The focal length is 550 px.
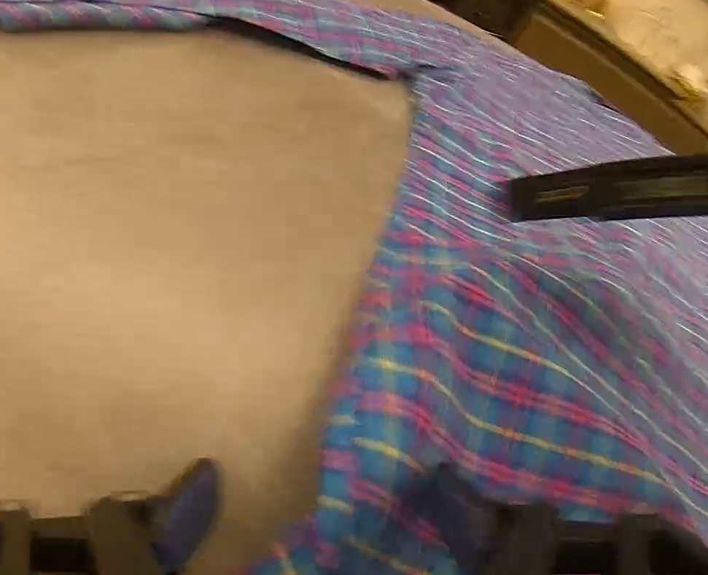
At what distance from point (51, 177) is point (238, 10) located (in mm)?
215

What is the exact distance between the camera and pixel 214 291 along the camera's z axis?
0.667 ft

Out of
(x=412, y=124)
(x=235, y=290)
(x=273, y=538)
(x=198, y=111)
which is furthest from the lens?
(x=412, y=124)

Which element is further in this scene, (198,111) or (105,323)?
(198,111)

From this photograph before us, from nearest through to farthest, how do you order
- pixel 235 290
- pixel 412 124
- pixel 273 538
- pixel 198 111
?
pixel 273 538 < pixel 235 290 < pixel 198 111 < pixel 412 124

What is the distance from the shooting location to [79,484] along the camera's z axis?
0.137 m

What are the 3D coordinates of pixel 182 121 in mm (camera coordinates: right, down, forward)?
(-88, -88, 264)

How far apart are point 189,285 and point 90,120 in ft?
0.372

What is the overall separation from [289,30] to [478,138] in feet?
0.519

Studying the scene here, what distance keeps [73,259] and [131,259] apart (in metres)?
0.023

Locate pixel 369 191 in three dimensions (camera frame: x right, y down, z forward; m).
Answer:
(0.008, -0.052, 0.287)

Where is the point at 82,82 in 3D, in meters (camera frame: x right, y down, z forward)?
(-0.145, -0.116, 0.253)

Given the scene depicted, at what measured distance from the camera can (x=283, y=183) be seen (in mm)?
262

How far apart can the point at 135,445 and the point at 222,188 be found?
5.13 inches

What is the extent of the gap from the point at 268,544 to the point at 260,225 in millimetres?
137

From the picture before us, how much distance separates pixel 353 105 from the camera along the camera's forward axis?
0.343 m

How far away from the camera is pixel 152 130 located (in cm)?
25.0

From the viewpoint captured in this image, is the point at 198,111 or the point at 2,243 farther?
the point at 198,111

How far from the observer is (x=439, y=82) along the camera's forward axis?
1.387 ft

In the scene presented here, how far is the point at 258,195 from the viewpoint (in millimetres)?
249

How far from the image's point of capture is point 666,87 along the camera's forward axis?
1.420 meters

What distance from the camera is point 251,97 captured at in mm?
303
